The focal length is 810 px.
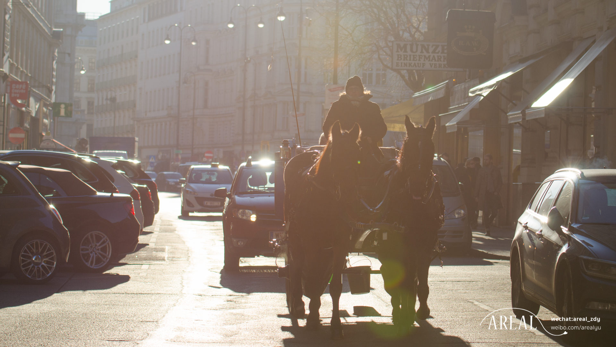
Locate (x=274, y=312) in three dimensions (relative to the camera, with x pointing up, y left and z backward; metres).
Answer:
(-1.47, 0.35, -8.58)

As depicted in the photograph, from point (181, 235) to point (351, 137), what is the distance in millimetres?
13509

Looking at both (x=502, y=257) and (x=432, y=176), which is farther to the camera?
(x=502, y=257)

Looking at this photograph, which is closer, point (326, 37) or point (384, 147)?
point (384, 147)

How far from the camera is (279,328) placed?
7590 millimetres

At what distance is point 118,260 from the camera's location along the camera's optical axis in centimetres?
1397

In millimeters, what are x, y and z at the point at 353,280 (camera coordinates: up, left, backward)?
(-1049, -447, -7902)

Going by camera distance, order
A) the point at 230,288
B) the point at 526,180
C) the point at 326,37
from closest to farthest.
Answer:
the point at 230,288 < the point at 526,180 < the point at 326,37

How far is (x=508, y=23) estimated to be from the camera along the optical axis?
23.5m

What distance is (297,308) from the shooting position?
791cm

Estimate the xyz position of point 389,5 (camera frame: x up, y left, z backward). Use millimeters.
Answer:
(6792, -3282, -32750)

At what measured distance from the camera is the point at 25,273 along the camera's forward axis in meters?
10.5

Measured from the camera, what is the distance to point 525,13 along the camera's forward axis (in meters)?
22.5

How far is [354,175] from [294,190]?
93cm

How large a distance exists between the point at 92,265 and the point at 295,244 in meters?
5.61

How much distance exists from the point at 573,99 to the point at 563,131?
37.0 inches

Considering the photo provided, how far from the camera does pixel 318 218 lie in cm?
702

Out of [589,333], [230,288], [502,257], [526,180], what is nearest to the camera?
[589,333]

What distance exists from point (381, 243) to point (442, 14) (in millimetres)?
26735

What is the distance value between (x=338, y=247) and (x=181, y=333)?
1.62 meters

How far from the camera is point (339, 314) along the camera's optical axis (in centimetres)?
809

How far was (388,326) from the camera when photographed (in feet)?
25.2

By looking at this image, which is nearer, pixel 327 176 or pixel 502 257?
pixel 327 176
